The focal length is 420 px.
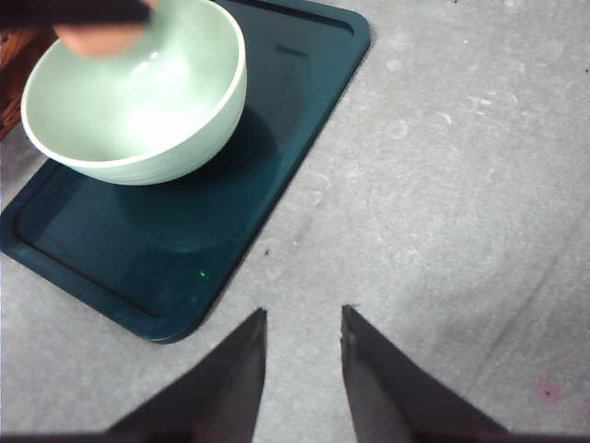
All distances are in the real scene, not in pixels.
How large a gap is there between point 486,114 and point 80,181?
271 millimetres

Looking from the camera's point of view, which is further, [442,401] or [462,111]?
[462,111]

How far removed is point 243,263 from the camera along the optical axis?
0.803 ft

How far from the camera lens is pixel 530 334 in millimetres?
208

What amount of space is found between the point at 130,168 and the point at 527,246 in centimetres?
21.5

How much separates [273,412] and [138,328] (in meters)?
0.09

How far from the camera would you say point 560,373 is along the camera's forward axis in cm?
19.9

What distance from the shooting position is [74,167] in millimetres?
223

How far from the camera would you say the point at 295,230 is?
25.0 centimetres

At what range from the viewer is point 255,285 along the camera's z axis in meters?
0.24

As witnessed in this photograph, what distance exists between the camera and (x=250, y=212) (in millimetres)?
254

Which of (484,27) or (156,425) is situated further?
(484,27)

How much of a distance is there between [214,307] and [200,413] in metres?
0.17

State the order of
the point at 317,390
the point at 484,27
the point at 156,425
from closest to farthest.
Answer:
the point at 156,425
the point at 317,390
the point at 484,27

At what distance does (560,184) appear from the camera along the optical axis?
0.24 metres

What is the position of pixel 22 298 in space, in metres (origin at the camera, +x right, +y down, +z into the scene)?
(-0.170, 0.047, 0.254)

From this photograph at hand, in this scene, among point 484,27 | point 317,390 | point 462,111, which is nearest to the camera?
point 317,390

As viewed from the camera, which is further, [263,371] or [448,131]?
[448,131]

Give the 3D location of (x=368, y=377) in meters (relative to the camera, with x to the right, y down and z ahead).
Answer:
(0.014, 0.033, 0.089)

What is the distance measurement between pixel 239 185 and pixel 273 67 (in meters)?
0.10

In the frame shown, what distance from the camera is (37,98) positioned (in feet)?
0.79

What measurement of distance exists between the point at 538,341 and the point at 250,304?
14.8 centimetres

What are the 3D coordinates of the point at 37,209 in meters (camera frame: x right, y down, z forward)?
(-0.176, -0.007, 0.278)
